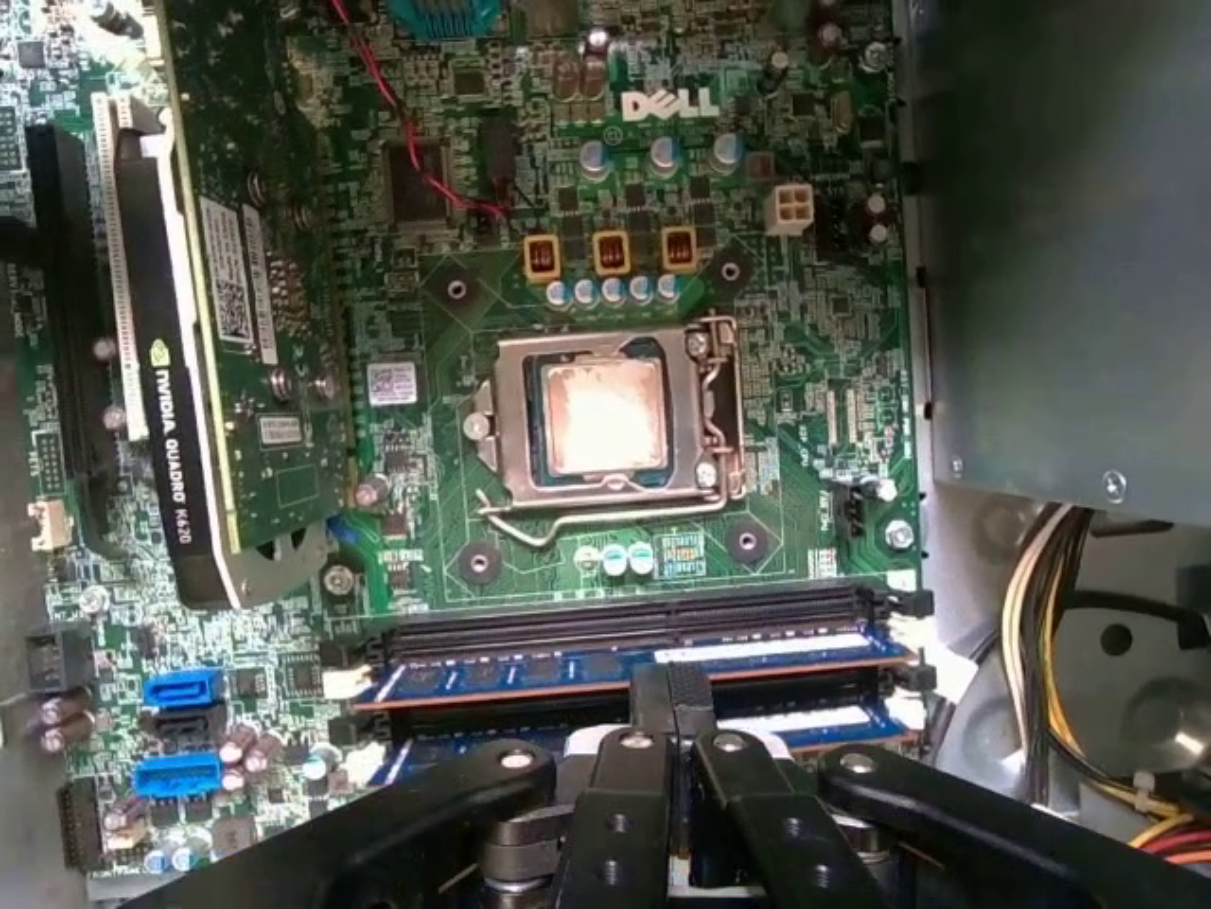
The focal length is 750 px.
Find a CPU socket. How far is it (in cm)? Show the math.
Pixel: (591, 421)
Edges: (477, 444), (740, 415)
Span in pixels = sqrt((740 - 477)^2 + (444 - 415)^2) = 265 px
True span: about 7.3 cm
Distance from the camera = focal length * true span / span in pixels = 750 * 7.3 / 265 = 20.7 cm
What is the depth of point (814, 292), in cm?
20.7
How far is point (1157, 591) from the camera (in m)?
0.226
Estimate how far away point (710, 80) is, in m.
0.203
